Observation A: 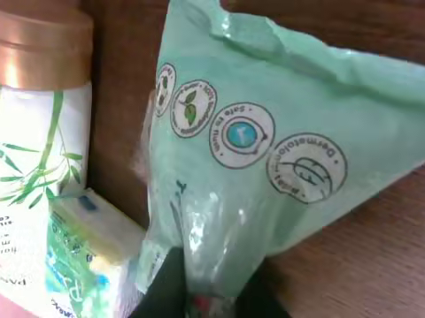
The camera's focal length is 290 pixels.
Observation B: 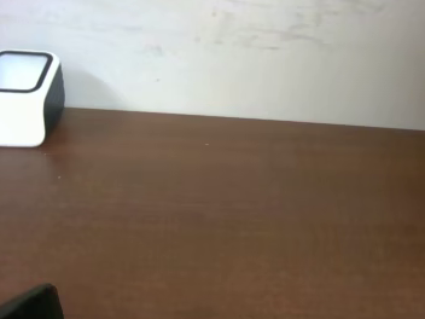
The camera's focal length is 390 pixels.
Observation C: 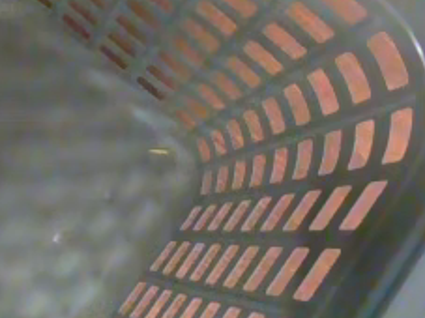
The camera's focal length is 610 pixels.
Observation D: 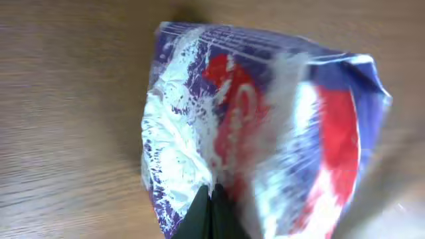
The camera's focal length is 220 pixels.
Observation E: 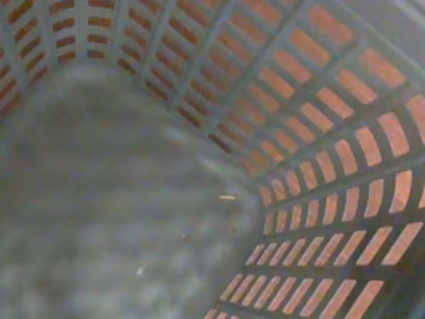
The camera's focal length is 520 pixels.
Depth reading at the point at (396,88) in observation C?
29 centimetres

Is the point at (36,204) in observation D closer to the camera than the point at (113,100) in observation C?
yes

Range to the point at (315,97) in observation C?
34 centimetres

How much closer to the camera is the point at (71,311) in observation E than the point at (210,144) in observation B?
14 centimetres

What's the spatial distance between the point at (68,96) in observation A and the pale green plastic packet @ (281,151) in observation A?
9 centimetres

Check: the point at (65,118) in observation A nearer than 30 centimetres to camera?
yes

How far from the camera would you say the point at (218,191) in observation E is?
46 centimetres

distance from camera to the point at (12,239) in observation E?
41 centimetres

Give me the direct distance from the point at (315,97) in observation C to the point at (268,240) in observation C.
8 centimetres

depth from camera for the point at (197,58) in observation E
38 centimetres

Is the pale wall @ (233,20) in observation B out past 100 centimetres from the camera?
no

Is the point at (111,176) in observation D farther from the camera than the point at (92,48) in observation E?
no

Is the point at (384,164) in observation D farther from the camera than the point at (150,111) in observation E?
no

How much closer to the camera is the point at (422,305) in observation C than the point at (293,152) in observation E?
16 centimetres

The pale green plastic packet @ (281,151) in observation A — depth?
7 centimetres

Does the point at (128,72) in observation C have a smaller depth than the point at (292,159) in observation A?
no

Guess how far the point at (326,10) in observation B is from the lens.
55 centimetres

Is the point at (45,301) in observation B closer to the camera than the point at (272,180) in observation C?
yes

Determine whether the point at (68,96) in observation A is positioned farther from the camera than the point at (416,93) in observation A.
yes

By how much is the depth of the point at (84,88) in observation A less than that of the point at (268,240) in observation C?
19 centimetres

